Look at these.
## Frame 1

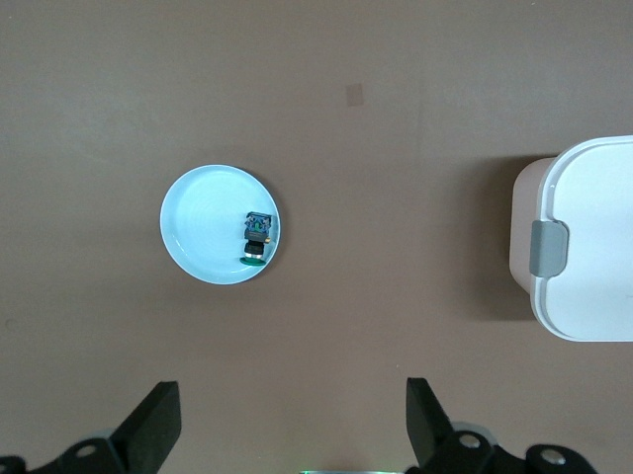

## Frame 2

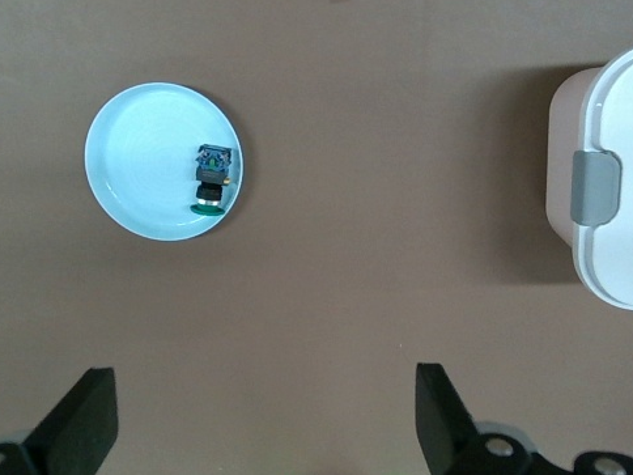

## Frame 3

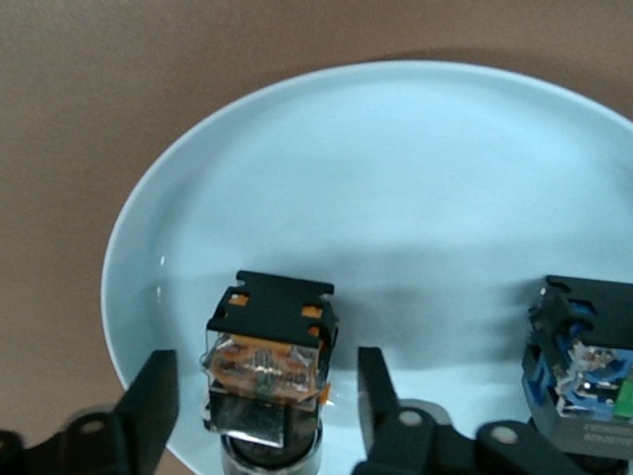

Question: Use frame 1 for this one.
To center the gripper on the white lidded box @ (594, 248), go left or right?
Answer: Confirmed: right.

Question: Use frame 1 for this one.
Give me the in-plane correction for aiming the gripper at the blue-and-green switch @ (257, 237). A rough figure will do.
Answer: The move is 8 centimetres to the left and 3 centimetres up.

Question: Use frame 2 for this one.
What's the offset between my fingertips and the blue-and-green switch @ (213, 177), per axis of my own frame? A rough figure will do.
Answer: That's 9 centimetres to the left, 3 centimetres up and 41 centimetres forward.

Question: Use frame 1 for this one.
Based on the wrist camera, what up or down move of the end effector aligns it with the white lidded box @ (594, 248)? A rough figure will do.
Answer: Move 3 centimetres up.

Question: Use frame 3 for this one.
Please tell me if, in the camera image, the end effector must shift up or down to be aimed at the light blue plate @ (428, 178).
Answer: Up, in the image.

